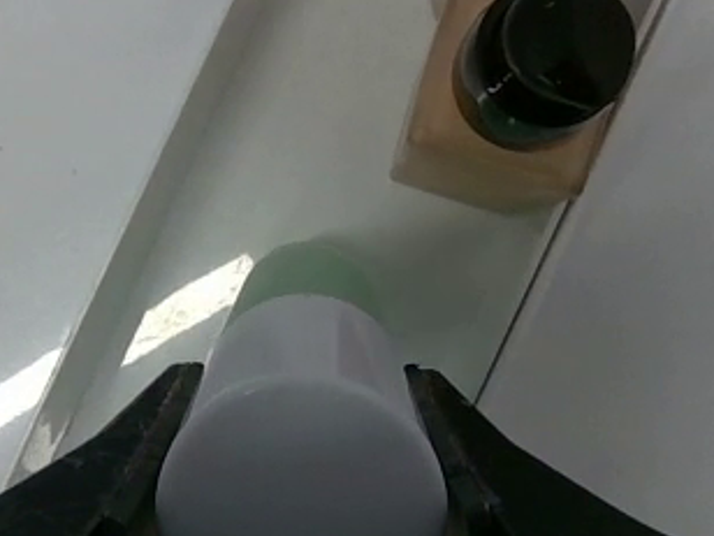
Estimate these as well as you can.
distance from camera to the spot at pixel (x=151, y=254) = 21.7 cm
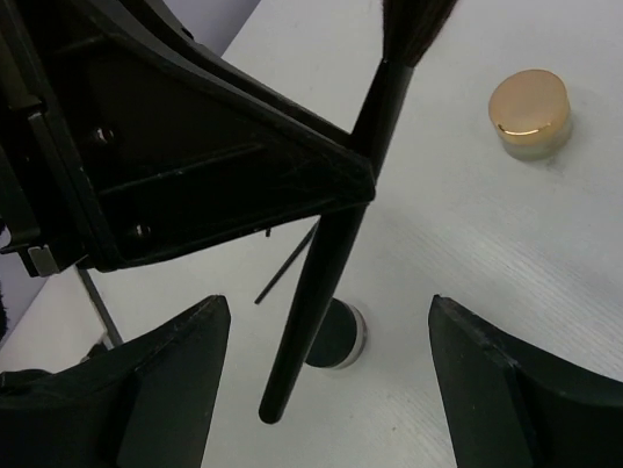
distance from camera to the spot at pixel (x=287, y=159) = 13.6 cm
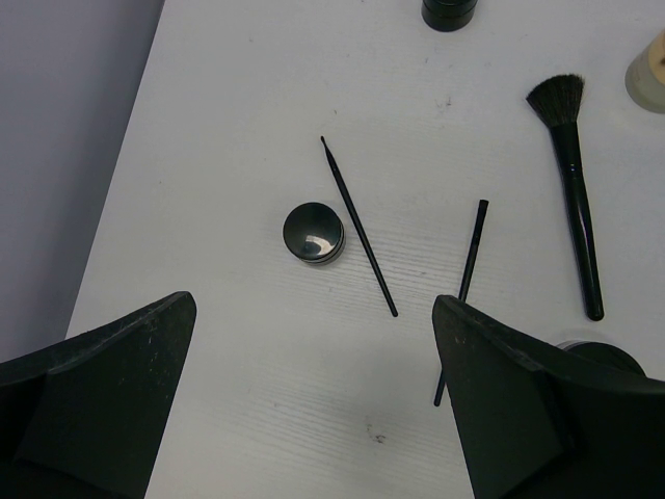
distance from camera to the spot at pixel (x=183, y=75) = 38.1 cm
